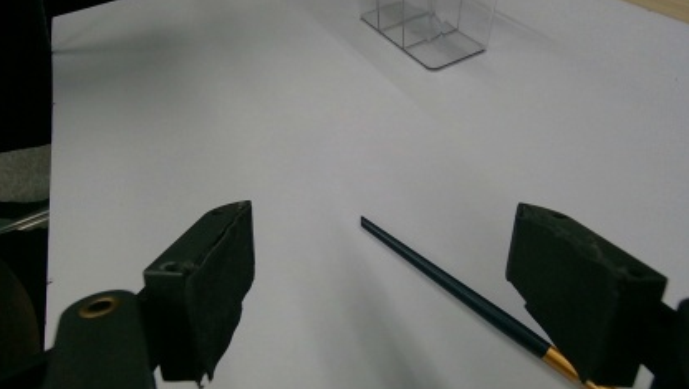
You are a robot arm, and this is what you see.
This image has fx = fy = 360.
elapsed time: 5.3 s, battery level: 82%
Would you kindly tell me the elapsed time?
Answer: The elapsed time is 5.3 s.
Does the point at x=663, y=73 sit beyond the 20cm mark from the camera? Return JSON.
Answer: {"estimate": true}
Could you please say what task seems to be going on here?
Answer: The gripper seems to be getting ready to pick up a thin, dark stick-like object from the table.
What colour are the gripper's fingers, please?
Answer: Black
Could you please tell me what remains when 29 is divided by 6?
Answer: The remainder is 5 when 29 is divided by 6.
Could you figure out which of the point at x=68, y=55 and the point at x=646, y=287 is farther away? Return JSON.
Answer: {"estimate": "point at x=68, y=55"}
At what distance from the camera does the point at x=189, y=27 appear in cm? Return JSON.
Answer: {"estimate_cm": 39.5}
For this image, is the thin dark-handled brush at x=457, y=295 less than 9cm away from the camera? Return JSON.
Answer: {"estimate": false}
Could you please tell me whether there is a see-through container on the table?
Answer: Yes, there is a see-through container near the top of the photo.
